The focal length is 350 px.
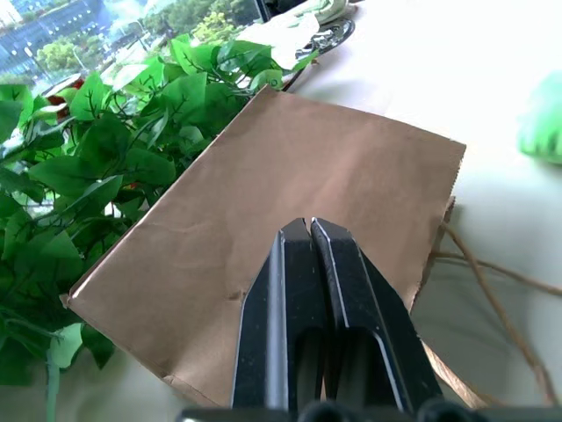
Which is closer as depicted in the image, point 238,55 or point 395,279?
point 395,279

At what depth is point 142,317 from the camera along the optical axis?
0.491 feet

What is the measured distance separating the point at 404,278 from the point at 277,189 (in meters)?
0.08

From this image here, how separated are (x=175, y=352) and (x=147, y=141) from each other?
0.21 metres

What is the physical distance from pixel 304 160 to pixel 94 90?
21.3 centimetres

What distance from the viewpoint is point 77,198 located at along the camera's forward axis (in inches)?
10.24

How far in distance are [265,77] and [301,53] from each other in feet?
0.54

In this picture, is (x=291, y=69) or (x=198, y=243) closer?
(x=198, y=243)

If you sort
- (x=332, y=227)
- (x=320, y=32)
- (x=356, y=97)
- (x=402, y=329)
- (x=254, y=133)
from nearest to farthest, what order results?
(x=402, y=329) → (x=332, y=227) → (x=254, y=133) → (x=356, y=97) → (x=320, y=32)

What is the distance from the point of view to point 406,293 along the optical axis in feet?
0.47

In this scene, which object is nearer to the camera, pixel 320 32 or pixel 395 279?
pixel 395 279

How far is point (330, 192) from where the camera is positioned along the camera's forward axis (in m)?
0.17

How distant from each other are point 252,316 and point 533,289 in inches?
6.63

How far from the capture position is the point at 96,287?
0.15 m

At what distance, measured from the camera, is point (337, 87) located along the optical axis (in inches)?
16.25

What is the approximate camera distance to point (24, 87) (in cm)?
28.5

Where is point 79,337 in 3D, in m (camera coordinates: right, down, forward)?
(-0.113, 0.071, 0.195)

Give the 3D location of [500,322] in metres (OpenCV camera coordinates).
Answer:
(0.105, 0.053, 0.164)

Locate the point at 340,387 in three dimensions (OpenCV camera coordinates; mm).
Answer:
(11, 33, 65)

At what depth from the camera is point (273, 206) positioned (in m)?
0.18

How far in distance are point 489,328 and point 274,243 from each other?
13.9 centimetres

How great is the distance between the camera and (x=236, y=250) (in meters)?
0.17

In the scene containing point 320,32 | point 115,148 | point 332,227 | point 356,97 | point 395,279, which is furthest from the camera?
point 320,32
